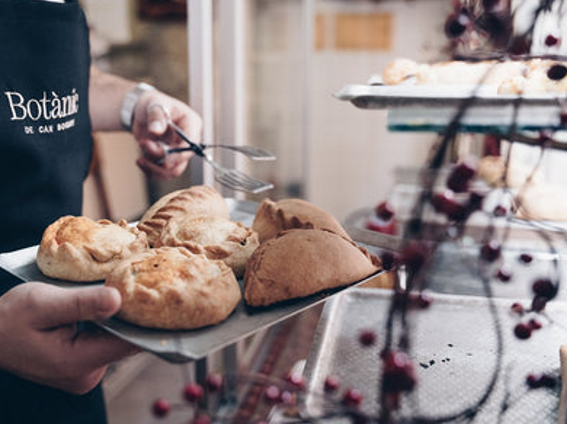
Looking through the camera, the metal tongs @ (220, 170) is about 106.4 centimetres away.
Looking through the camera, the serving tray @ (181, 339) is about 79.2 centimetres away.
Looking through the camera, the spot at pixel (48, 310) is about 77.9 centimetres away.
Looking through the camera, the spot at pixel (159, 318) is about 80.0 centimetres away.
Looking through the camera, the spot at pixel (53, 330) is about 80.8 centimetres away.
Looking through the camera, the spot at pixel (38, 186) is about 104.5 centimetres away.
